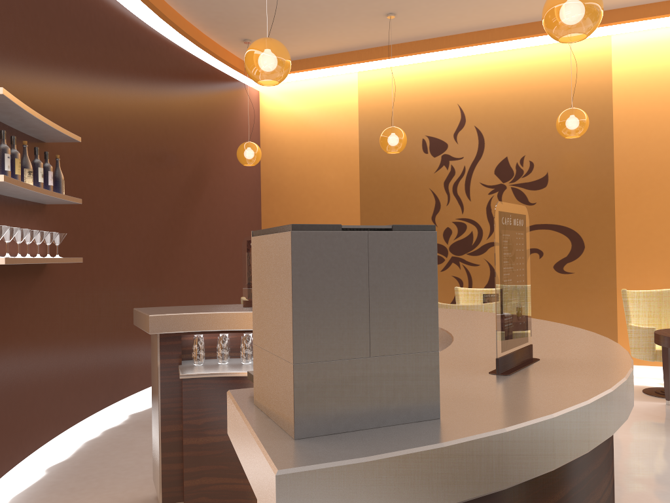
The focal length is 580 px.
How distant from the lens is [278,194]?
8296 mm

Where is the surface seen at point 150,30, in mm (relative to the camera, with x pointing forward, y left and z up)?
(6001, 1912, 2284)

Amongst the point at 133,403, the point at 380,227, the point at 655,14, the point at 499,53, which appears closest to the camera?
the point at 380,227

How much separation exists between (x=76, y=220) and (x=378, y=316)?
168 inches

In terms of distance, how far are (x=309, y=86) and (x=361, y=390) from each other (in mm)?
7597

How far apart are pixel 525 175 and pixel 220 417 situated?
5.32 m

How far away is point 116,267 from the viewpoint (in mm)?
5294

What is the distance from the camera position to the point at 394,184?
7.64 metres

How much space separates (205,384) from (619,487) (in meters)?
2.49

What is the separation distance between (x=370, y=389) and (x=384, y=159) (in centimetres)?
691

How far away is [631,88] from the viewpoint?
6586 millimetres

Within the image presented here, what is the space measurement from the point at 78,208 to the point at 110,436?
1829mm

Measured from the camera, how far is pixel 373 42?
7.13 m

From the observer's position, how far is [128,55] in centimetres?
559

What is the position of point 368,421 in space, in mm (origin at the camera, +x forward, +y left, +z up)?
(963, -56, -282)

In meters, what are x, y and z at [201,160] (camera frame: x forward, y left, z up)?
(7.00, 1.61, 1.10)

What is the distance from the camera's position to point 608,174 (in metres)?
6.67

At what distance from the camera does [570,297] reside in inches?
269

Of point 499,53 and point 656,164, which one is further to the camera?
point 499,53

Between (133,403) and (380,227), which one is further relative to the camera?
(133,403)

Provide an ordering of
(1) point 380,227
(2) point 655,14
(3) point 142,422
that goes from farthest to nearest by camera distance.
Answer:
(2) point 655,14
(3) point 142,422
(1) point 380,227

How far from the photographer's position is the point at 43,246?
411cm

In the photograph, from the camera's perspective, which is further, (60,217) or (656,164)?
(656,164)
